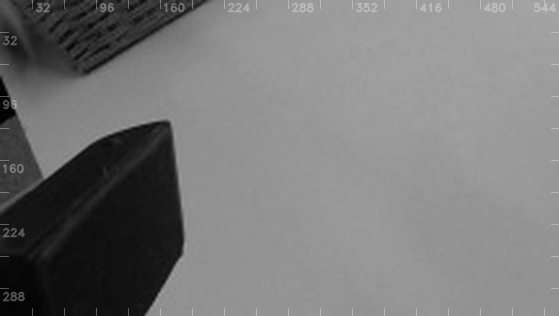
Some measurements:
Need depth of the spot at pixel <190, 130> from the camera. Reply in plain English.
From where the picture was taken, the spot at pixel <190, 130> is about 350 millimeters away.
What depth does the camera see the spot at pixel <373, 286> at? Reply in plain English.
The camera sees the spot at pixel <373, 286> at a depth of 248 millimeters.
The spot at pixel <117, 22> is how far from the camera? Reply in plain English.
From where the picture was taken, the spot at pixel <117, 22> is about 407 millimeters away.
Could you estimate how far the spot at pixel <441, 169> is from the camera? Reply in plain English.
From the viewpoint of this photo, the spot at pixel <441, 169> is 269 millimeters away.
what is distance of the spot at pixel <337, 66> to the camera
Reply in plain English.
The camera is separated from the spot at pixel <337, 66> by 338 millimeters.
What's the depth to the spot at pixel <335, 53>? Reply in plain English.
The z-distance from the camera to the spot at pixel <335, 53> is 346 millimeters.
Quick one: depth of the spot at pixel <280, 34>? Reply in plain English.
From the lens, the spot at pixel <280, 34> is about 374 millimeters away.
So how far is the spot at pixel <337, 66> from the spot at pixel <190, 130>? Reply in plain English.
The spot at pixel <190, 130> lies at a distance from the spot at pixel <337, 66> of about 96 millimeters.
